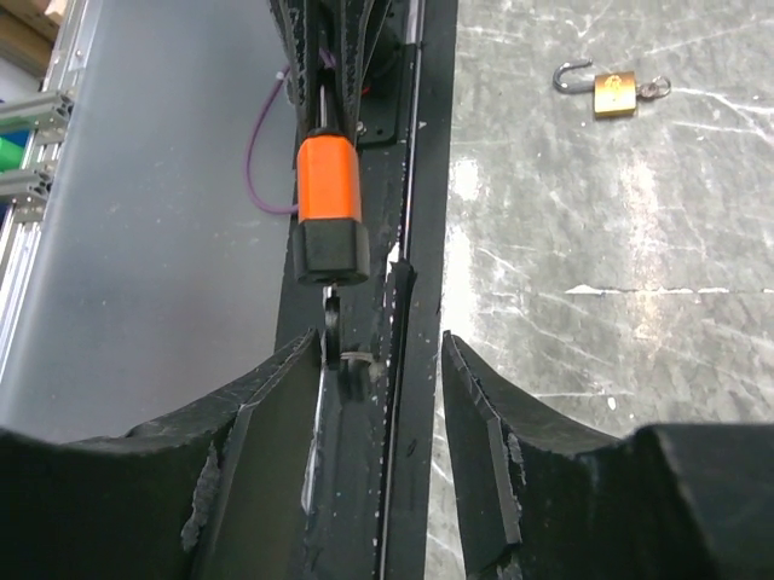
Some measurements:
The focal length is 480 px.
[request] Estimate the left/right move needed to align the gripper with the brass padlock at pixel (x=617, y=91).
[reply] Right 7.4 inches.
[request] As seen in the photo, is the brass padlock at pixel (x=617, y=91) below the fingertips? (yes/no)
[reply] No.
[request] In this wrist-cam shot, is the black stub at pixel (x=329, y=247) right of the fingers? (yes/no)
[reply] No.
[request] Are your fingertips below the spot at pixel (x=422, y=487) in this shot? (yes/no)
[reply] No.
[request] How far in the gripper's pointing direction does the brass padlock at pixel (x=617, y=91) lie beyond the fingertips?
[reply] ~11.8 inches.
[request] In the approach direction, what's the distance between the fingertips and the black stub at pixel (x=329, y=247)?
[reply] ~0.6 inches.
